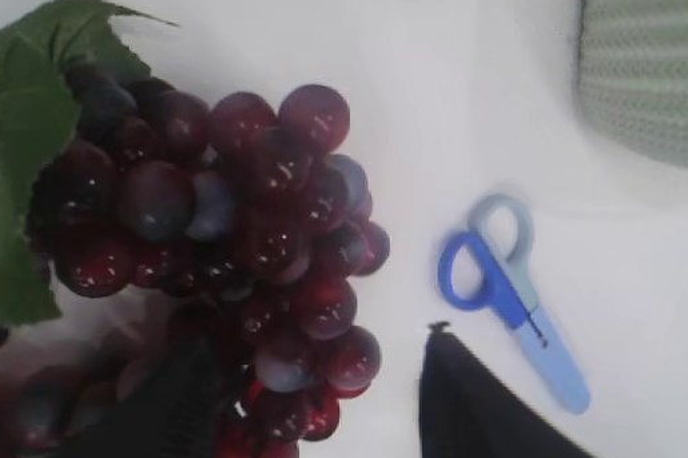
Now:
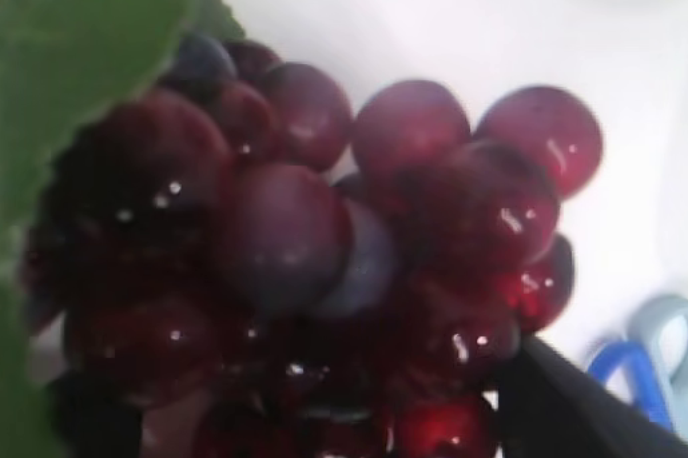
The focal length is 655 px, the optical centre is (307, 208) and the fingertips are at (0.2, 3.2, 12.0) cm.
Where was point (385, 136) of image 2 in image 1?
[222, 130]
